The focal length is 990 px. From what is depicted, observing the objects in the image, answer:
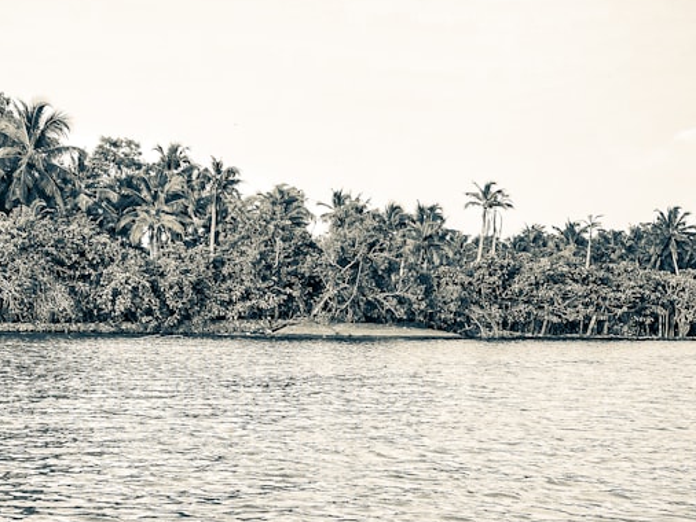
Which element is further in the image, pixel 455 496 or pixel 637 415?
pixel 637 415

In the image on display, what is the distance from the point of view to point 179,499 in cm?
2218

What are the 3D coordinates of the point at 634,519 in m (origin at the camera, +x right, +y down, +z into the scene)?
(6.18, 5.65, 21.92)

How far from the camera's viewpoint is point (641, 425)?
40931 mm

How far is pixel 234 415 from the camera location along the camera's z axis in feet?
127

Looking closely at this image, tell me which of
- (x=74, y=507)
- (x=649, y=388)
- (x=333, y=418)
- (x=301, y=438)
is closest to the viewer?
(x=74, y=507)

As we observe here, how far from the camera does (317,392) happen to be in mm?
50499

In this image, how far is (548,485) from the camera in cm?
2584

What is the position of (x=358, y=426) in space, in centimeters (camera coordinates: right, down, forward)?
(38, 624, 3710)

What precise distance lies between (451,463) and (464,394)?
76.0ft

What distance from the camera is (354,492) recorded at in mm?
23952

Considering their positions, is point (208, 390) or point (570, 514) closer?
point (570, 514)

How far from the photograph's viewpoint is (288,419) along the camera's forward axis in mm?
38347

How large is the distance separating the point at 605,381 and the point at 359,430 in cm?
3339

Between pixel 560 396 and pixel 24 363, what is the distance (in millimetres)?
32392

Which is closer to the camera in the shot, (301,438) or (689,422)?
(301,438)

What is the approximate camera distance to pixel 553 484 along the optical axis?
2610 centimetres

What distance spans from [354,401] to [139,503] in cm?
2543

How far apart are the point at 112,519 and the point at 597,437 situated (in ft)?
71.0

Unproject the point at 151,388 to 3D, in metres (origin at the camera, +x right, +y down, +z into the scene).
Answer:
(-9.76, 6.36, 48.52)

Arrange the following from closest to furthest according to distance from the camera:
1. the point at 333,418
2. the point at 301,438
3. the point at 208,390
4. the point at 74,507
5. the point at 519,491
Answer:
1. the point at 74,507
2. the point at 519,491
3. the point at 301,438
4. the point at 333,418
5. the point at 208,390

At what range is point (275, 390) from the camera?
1976 inches

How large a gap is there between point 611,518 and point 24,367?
43.6 meters
